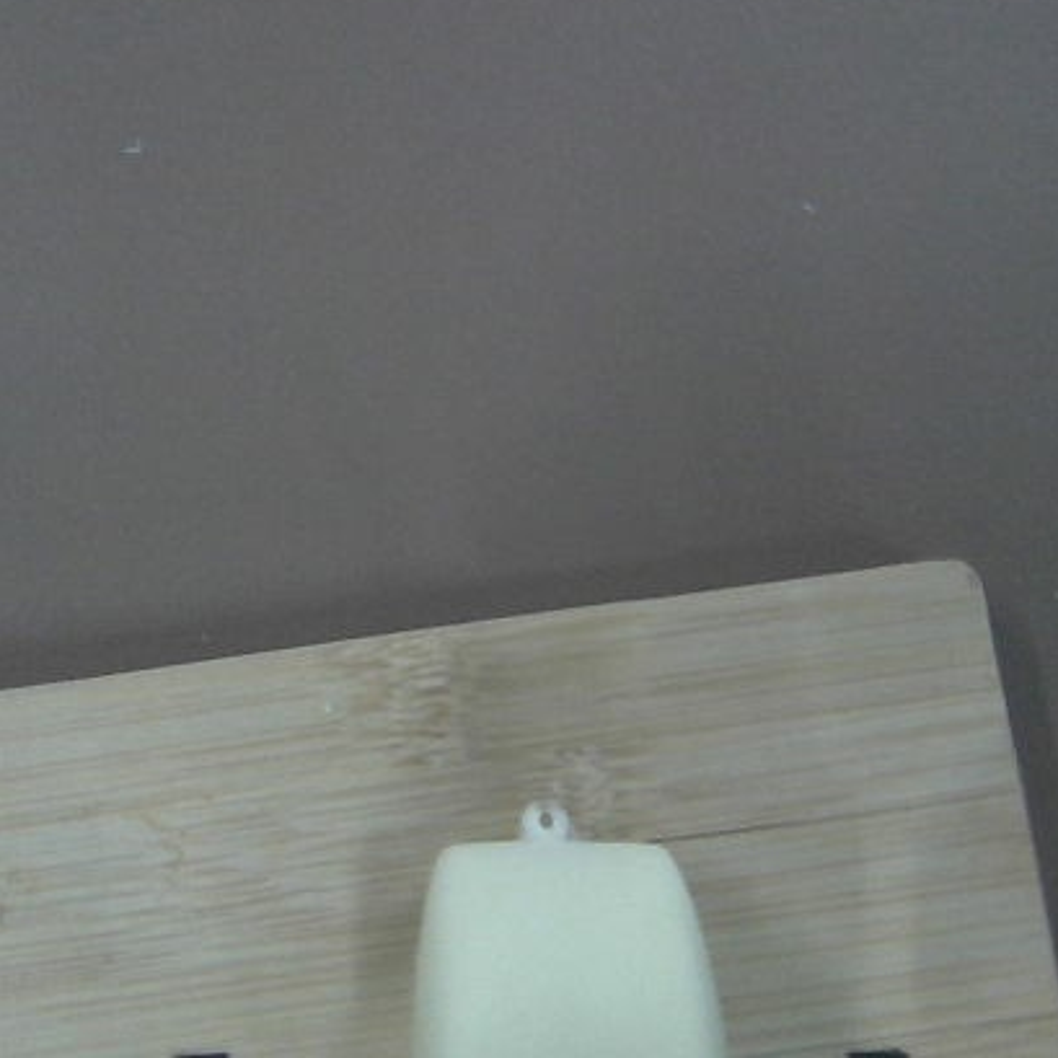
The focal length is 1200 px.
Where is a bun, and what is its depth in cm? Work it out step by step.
Position in the image: (557, 958)
Edge pixels: (420, 928), (702, 928)
Span in the image = 702 - 420 = 282 px
Real span ~ 3.4 cm
Distance = focal length * real span / span in the image = 1200 * 3.4 / 282 = 14.5 cm
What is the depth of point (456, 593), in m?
0.20
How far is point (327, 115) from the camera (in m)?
0.21
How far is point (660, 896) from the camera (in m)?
0.14
